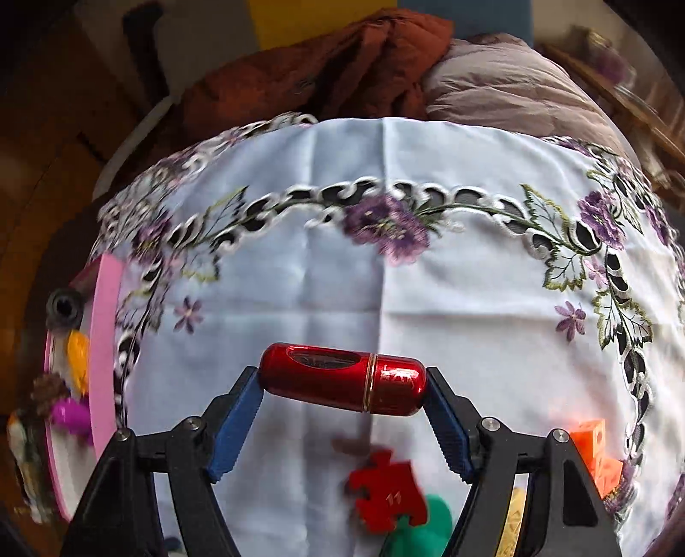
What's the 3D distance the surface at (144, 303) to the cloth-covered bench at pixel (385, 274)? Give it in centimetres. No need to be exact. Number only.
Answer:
21
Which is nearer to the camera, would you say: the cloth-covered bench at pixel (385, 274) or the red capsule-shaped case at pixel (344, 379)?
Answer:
red capsule-shaped case
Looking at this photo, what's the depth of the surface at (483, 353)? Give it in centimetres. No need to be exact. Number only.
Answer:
13
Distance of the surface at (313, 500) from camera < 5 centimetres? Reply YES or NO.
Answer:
NO
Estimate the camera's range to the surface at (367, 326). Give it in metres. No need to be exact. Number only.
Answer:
0.15
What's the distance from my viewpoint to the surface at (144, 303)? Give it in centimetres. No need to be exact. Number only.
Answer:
19
